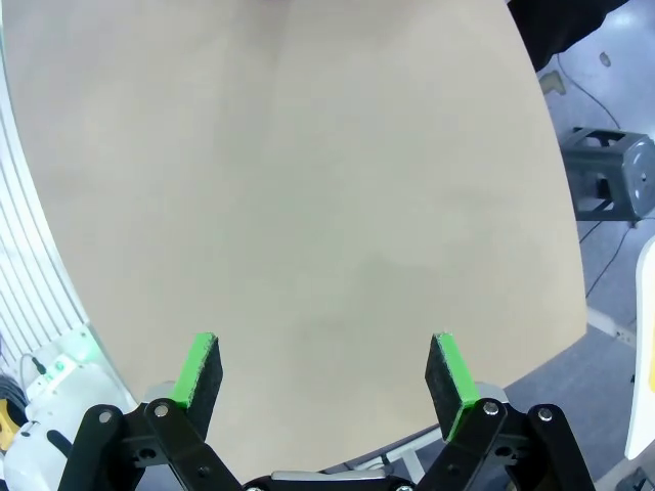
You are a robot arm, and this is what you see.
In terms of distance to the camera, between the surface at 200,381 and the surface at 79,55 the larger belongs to the surface at 79,55.
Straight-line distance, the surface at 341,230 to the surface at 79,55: thirty-six centimetres.
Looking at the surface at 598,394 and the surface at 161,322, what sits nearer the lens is the surface at 161,322.
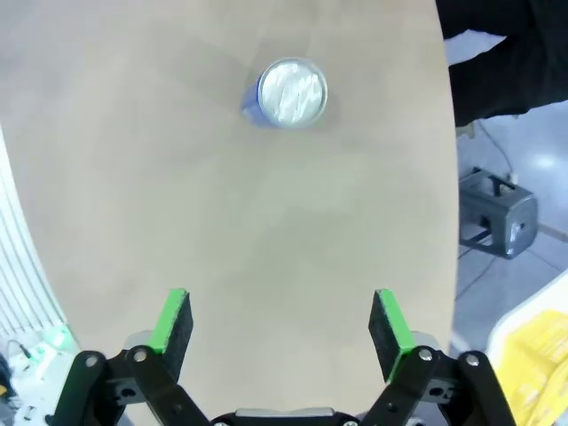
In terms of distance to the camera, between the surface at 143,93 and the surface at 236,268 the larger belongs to the surface at 236,268.
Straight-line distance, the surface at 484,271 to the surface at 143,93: one hundred ninety-seven centimetres.
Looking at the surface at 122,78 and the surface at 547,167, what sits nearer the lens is the surface at 122,78.
